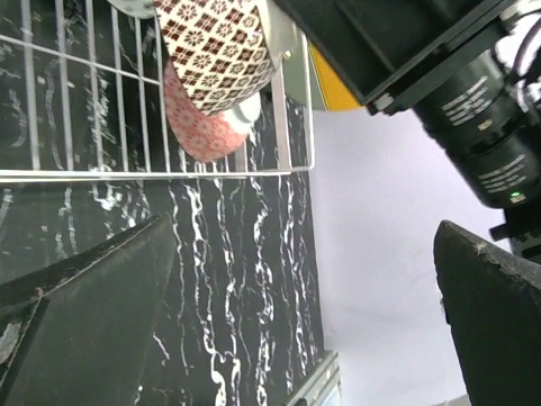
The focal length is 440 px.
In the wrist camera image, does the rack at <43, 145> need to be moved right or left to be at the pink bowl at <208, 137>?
right

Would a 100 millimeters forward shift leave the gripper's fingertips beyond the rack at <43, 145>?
No

